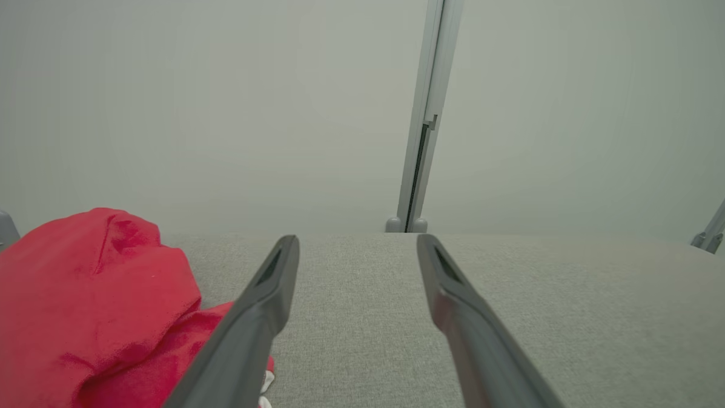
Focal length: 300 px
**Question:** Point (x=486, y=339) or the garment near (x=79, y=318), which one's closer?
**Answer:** Point (x=486, y=339)

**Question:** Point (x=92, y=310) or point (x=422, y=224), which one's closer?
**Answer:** Point (x=92, y=310)

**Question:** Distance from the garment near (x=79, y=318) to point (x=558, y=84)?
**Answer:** 0.859 meters

